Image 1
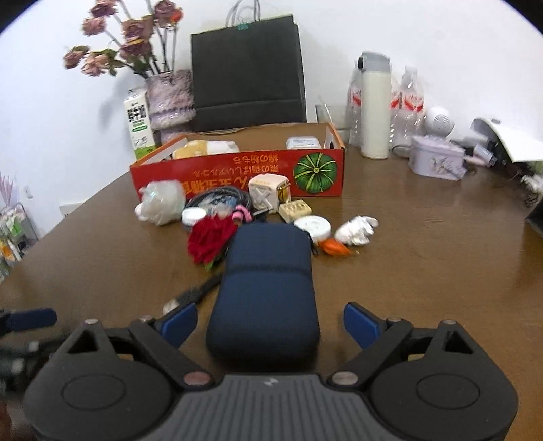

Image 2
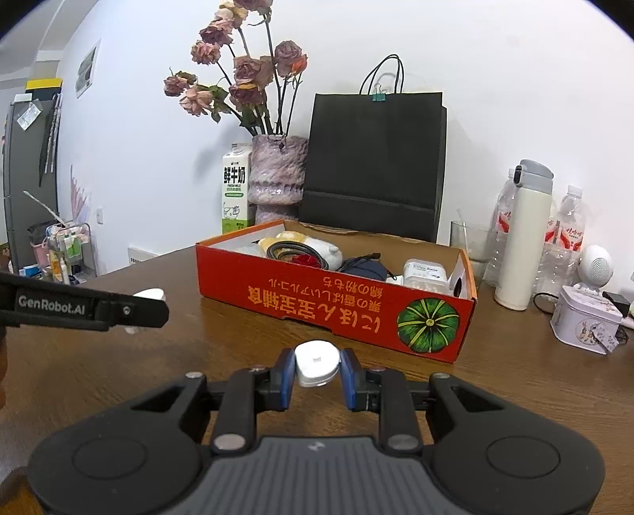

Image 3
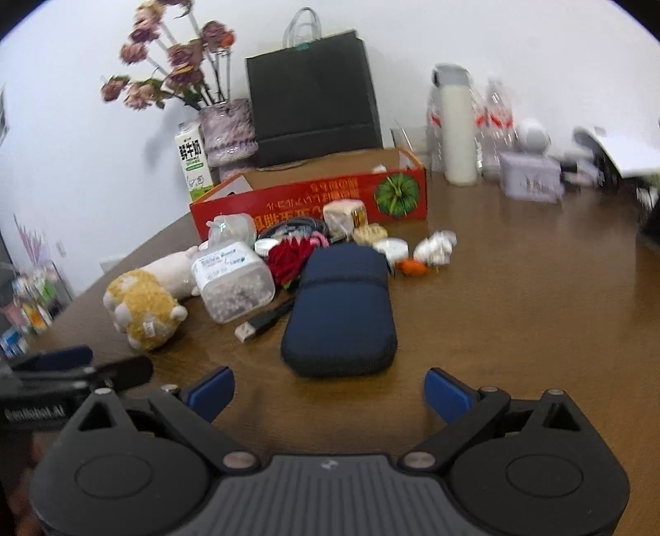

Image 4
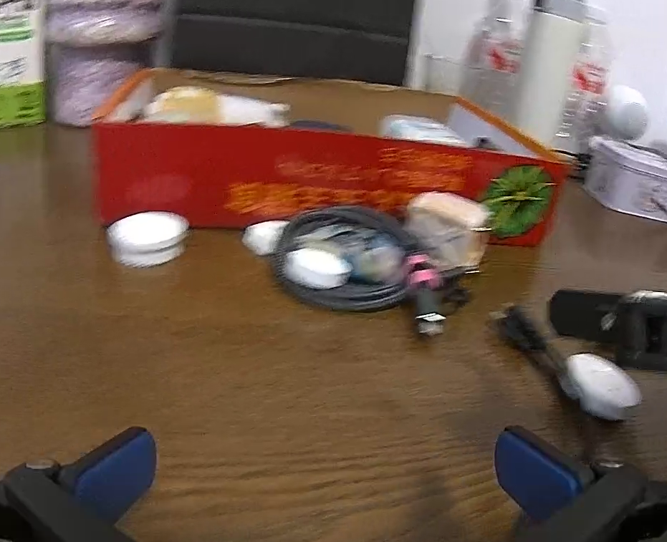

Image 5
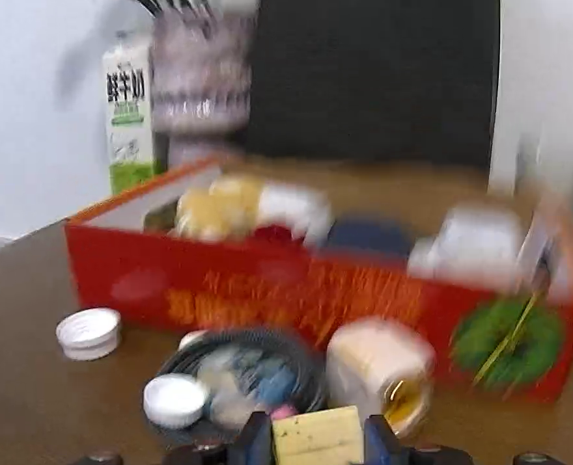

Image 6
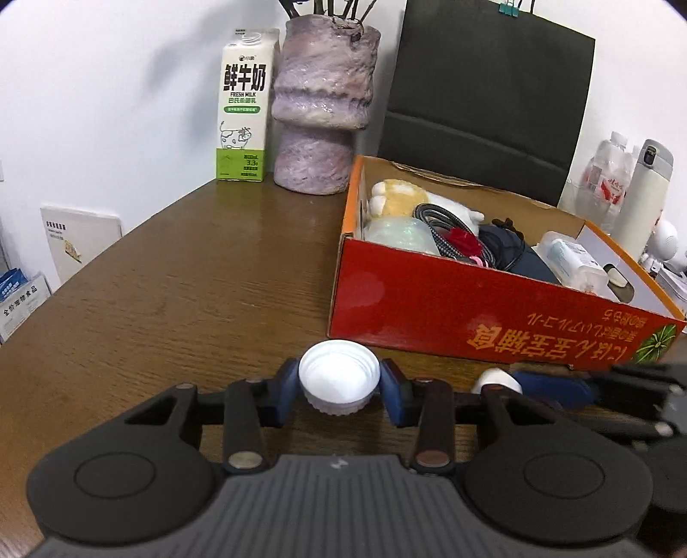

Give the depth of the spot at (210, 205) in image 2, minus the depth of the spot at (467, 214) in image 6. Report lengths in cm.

51.9 cm

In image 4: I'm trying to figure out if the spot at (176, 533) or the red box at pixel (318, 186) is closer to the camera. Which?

The spot at (176, 533)

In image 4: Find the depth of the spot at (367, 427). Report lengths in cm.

20.2 cm

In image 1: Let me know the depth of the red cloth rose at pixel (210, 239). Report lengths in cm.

22.8 cm

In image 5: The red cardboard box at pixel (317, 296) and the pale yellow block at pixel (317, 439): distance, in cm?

12.6 cm

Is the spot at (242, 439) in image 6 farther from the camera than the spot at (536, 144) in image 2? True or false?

False

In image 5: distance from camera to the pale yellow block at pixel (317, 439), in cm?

12.2 cm

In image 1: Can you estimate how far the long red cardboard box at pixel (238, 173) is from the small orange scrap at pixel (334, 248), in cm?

17.6 cm

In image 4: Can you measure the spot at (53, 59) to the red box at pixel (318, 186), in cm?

39.4 cm

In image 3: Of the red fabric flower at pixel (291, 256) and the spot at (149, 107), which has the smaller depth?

The red fabric flower at pixel (291, 256)

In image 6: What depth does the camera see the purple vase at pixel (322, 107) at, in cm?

33.3 cm

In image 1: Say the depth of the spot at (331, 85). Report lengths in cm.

51.6 cm

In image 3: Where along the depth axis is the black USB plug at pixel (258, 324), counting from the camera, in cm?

23.2 cm

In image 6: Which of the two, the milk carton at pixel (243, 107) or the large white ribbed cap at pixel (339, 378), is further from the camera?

The milk carton

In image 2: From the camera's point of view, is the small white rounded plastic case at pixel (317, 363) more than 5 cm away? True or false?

True

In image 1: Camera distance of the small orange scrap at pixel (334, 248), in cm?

22.6 cm

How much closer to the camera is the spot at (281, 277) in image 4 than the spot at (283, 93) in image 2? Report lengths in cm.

18.3 cm

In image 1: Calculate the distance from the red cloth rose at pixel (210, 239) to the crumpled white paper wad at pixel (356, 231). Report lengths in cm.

13.6 cm

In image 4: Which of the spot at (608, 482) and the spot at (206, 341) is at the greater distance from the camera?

The spot at (206, 341)

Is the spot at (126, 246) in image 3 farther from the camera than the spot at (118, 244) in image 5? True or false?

True

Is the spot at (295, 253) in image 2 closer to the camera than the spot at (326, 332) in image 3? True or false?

False

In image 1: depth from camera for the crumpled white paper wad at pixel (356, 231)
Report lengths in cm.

22.8 cm

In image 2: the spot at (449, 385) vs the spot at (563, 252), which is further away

The spot at (563, 252)

